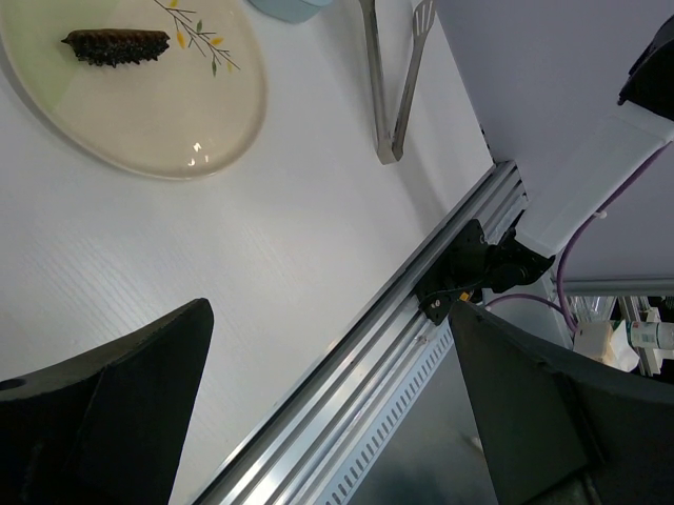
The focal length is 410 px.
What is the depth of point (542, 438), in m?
0.084
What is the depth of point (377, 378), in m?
0.499
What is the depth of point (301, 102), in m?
0.453
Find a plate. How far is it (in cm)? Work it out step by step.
Pixel: (176, 116)
Edges: (25, 89), (265, 89)
Size in pixels = 265 − 25 = 240 px
Physical size ≈ 20.1 cm
Distance = focal length × physical size ÷ size in pixels = 410 × 20.1 ÷ 240 = 34.3 cm
